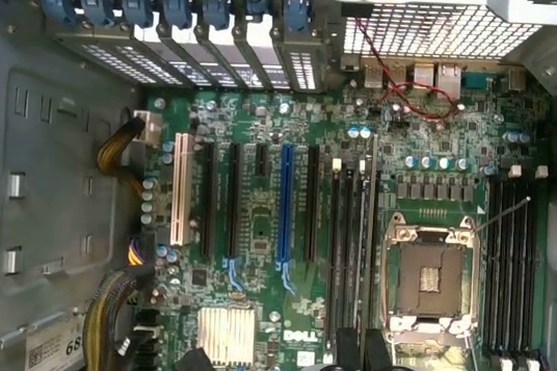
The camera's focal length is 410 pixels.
> Looking at the picture, what's the actual width of the finned silver heatsink (inches)?
Best guess: 1.7 inches.
> What depth does the camera see the ram at (inches)?
12.7 inches, roughly.
